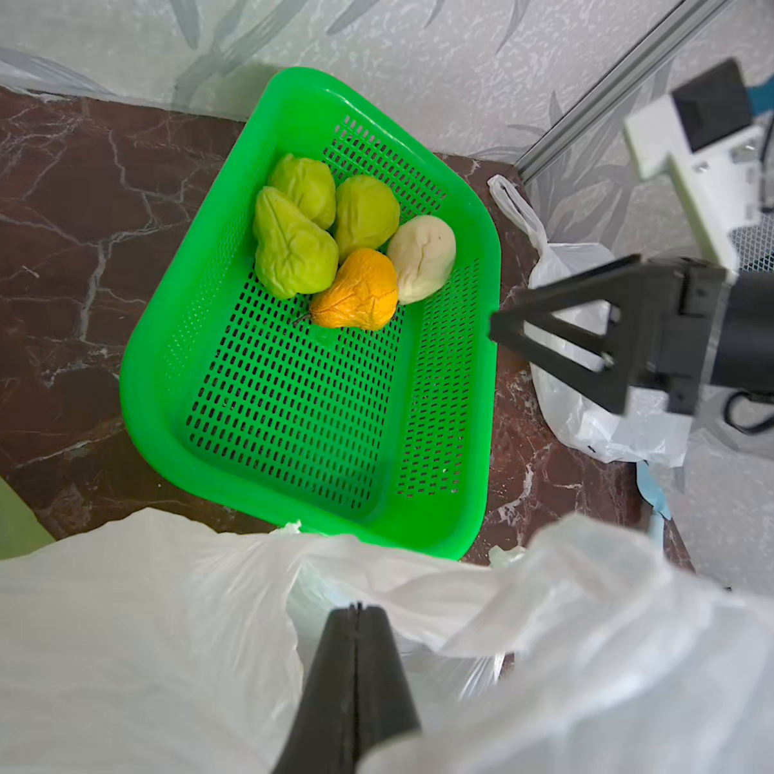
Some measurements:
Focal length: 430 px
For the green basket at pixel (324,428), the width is 26.7cm.
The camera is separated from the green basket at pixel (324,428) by 39.0cm.
